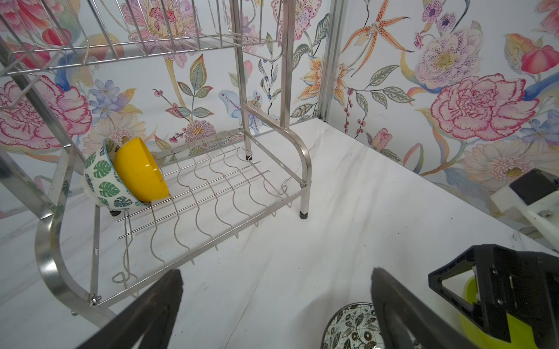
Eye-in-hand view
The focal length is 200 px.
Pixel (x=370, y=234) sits 36.2cm from the camera.
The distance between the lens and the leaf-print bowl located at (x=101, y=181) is 27.3cm.
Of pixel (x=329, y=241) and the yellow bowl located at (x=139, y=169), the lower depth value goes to the yellow bowl located at (x=139, y=169).
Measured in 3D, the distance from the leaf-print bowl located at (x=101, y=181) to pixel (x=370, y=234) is 43.8cm.
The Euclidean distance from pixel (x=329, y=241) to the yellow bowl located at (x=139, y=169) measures 33.0cm.
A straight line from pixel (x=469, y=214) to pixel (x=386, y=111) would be 31.7cm long.
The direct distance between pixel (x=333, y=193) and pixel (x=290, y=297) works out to 22.7cm.
